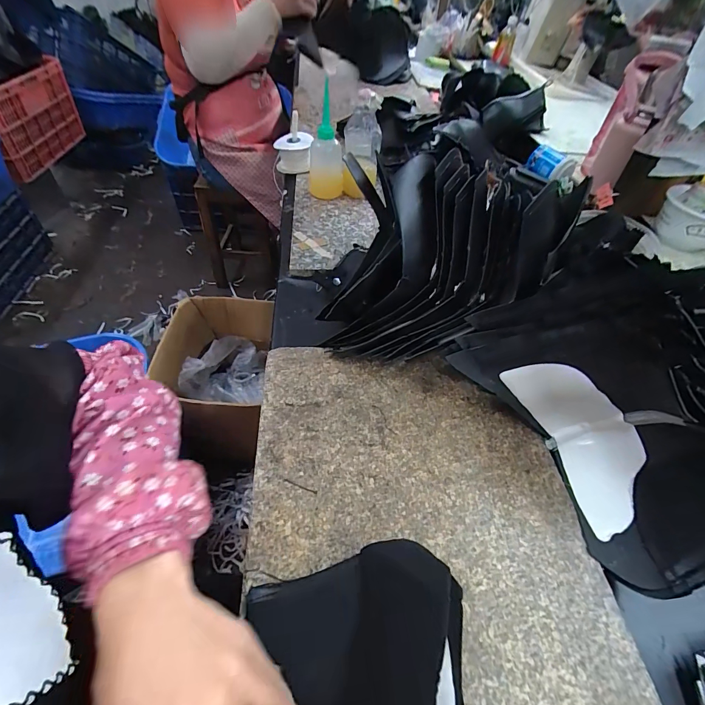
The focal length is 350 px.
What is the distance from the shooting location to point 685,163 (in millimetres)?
520

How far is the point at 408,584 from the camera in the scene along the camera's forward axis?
0.244 metres

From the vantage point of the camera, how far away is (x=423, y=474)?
34.3cm

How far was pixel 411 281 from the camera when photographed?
385mm

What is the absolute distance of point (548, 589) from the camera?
0.949 feet

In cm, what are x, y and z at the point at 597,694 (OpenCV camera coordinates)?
(17.3, 24.1, 25.0)

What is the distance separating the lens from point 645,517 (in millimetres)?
312

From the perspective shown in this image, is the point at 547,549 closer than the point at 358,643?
No

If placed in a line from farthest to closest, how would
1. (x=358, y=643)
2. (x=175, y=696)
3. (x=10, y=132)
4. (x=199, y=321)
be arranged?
(x=10, y=132), (x=199, y=321), (x=358, y=643), (x=175, y=696)

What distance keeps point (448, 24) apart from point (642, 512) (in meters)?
1.832

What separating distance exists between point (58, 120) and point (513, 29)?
196.9 cm

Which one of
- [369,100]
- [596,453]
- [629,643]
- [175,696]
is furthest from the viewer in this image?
[369,100]

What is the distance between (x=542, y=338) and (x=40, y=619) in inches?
15.82

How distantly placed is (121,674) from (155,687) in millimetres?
19

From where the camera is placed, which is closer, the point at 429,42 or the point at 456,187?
the point at 456,187

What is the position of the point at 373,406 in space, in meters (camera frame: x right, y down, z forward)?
(0.023, 0.059, 0.388)

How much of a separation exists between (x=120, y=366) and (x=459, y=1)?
6.871 ft

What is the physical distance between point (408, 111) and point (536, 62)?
1013 mm

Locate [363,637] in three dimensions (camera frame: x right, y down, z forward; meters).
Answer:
(0.008, 0.197, 0.245)

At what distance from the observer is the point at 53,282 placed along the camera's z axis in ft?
4.977

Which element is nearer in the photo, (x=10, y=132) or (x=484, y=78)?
(x=484, y=78)

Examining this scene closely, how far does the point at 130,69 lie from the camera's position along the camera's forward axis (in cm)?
202.0

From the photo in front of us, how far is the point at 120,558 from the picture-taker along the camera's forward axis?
214 mm
